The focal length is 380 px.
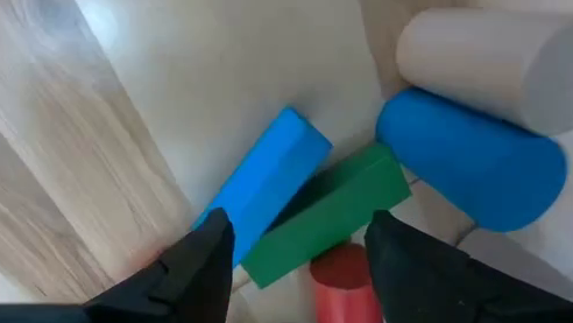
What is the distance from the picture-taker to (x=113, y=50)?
117mm

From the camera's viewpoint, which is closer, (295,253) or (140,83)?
(140,83)

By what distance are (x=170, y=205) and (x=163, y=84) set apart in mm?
48

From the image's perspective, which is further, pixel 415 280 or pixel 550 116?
pixel 550 116

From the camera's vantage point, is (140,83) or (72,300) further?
(72,300)

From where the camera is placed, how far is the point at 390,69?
14.8 cm

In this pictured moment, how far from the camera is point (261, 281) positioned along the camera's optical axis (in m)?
0.152

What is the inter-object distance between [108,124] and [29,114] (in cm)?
2.4

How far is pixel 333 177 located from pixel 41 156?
0.348 ft

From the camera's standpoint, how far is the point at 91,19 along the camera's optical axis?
112 millimetres

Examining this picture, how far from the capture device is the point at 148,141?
13.2 cm

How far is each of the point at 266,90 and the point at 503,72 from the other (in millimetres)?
73

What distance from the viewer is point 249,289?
173 millimetres

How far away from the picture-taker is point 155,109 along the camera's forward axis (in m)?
0.128

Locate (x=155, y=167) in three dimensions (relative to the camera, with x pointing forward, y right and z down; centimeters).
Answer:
(13.7, -4.9, 0.2)

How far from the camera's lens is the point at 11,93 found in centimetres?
11.3

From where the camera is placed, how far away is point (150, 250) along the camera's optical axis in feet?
0.493

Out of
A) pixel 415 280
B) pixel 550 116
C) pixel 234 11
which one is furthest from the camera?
pixel 234 11

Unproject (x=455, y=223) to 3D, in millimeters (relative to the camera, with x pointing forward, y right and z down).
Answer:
(192, 84, 31)

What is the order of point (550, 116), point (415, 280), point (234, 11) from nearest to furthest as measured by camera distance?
point (415, 280)
point (550, 116)
point (234, 11)

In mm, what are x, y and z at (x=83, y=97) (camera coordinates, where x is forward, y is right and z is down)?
(120, -67, -21)

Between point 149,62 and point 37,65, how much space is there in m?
0.034
